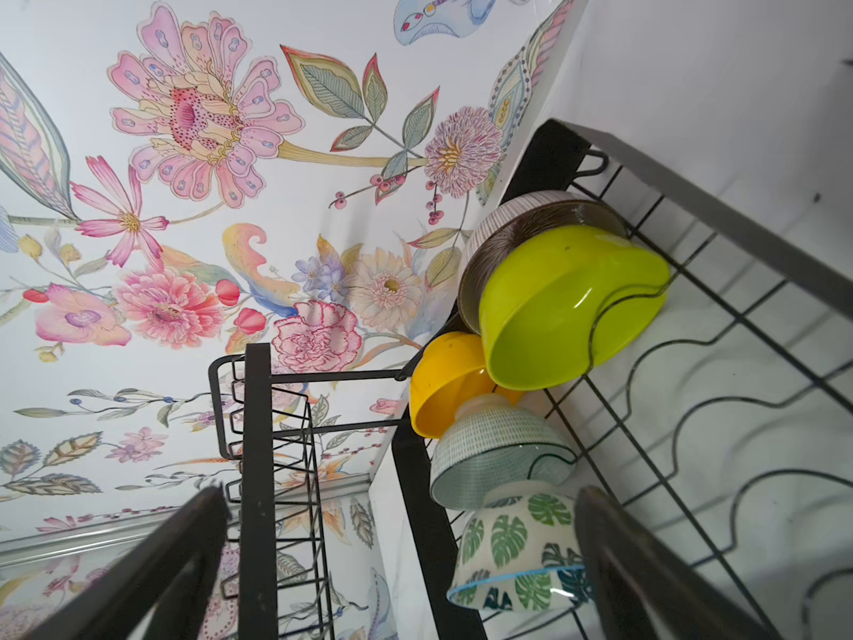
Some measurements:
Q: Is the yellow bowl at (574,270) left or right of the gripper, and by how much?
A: 9.1cm right
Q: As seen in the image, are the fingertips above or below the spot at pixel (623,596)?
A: above
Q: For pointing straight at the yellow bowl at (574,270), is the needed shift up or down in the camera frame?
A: up
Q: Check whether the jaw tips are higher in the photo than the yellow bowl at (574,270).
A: no
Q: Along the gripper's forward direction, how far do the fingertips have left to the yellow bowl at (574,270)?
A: roughly 10.3cm
